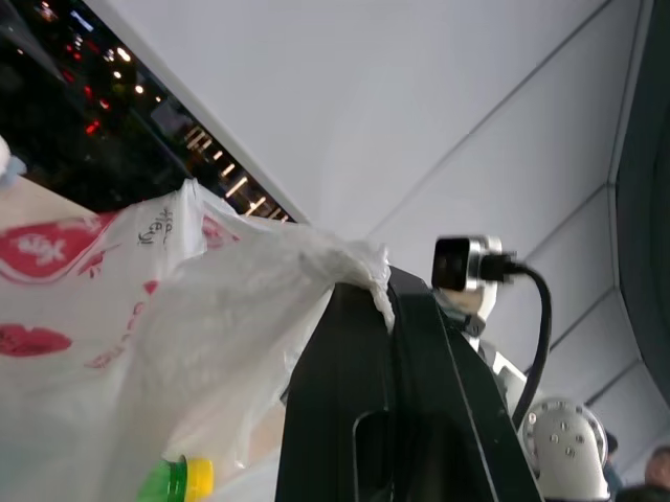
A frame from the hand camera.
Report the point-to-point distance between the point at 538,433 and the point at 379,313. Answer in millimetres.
255 millimeters
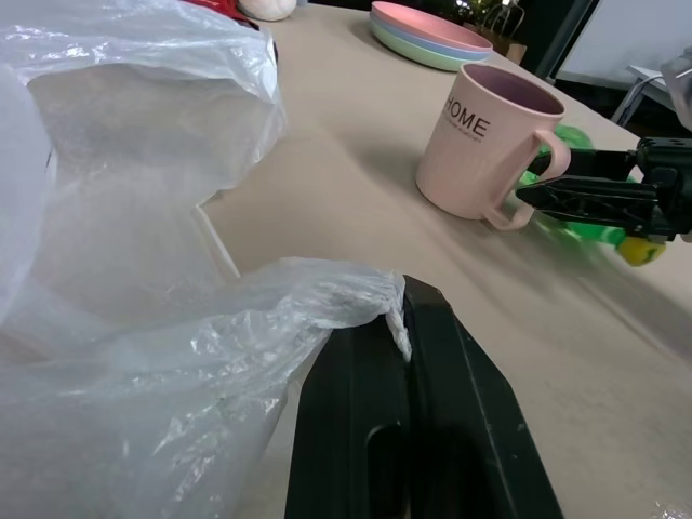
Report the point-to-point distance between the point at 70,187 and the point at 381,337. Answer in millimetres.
221 millimeters
